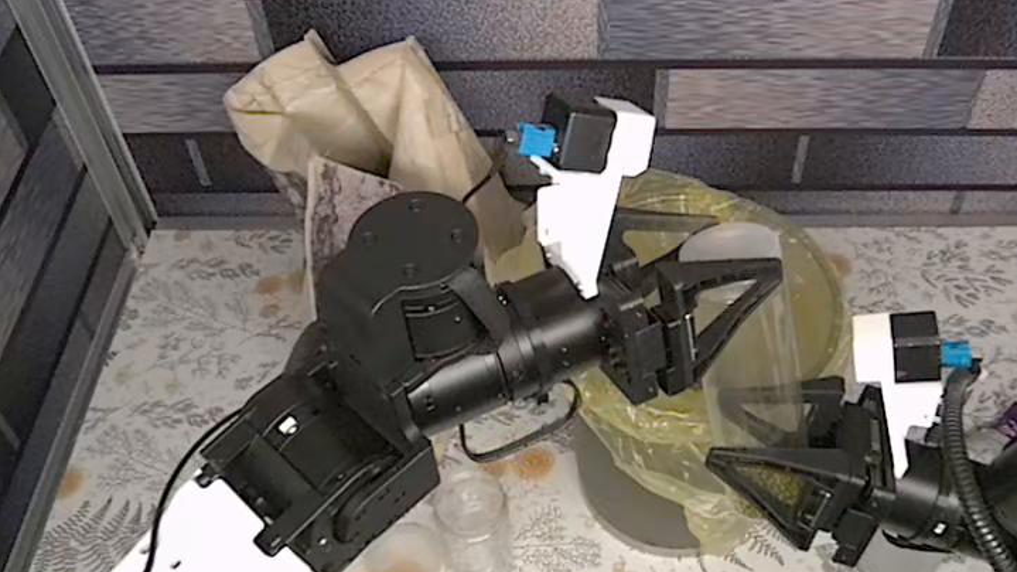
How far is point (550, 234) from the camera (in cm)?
50.4
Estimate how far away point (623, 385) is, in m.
0.523
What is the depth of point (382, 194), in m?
0.889
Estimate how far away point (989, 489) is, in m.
0.582
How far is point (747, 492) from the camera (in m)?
0.608
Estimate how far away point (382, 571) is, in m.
0.952
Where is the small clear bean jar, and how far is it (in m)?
(480, 551), 0.939 m
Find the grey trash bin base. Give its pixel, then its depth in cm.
(662, 516), 72.5 cm
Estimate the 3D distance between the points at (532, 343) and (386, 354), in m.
0.085
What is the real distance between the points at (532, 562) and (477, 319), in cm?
54.8
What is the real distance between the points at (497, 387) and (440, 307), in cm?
7.7
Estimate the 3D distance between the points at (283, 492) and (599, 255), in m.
0.180
